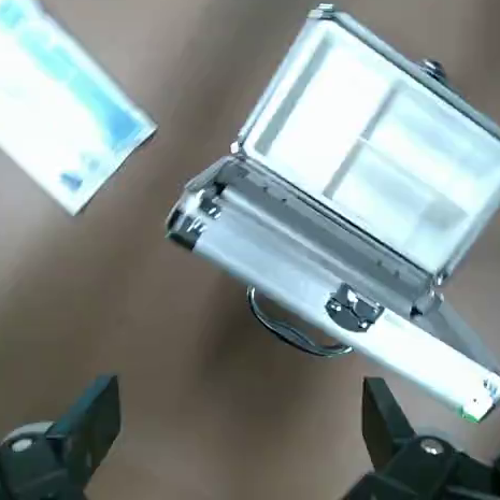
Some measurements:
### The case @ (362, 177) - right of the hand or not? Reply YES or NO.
YES

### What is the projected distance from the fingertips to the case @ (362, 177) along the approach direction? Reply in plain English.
To be level with the case @ (362, 177), the gripper must still advance 0.293 metres.

